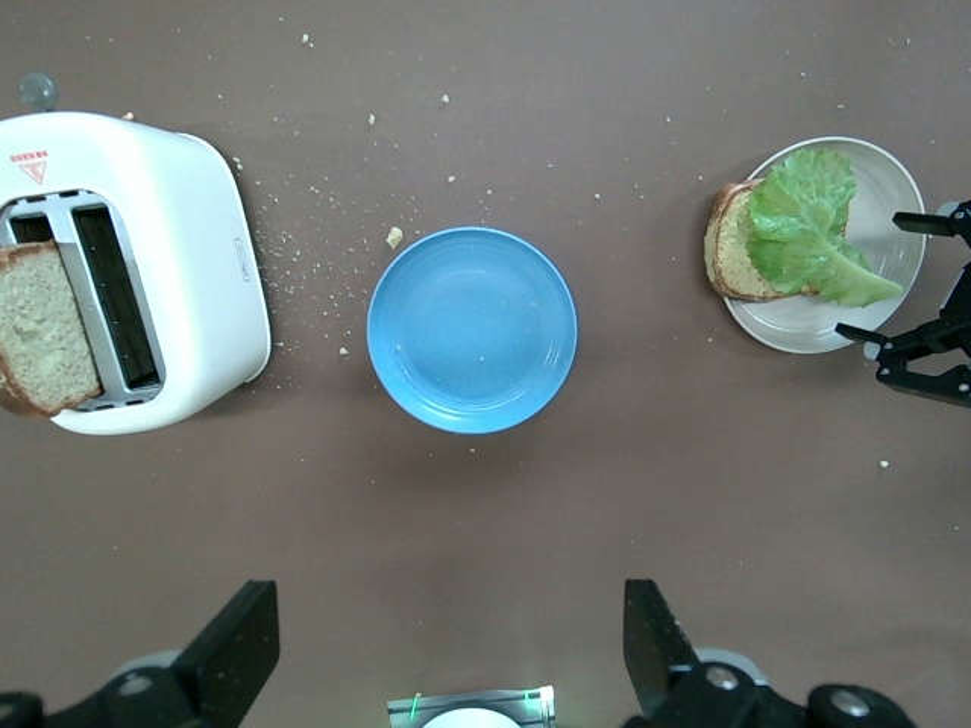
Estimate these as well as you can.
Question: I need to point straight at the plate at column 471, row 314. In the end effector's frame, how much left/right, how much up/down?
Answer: 0.9 centimeters to the left, then 8.0 centimeters up.

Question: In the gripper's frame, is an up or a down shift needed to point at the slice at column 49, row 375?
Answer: Up.

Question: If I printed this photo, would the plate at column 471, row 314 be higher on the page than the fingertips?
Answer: Yes.

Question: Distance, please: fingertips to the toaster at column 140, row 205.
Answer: 36.2 centimeters.

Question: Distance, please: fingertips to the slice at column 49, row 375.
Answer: 35.3 centimeters.

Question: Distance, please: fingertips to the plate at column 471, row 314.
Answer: 42.3 centimeters.

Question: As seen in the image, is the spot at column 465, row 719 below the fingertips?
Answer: Yes.

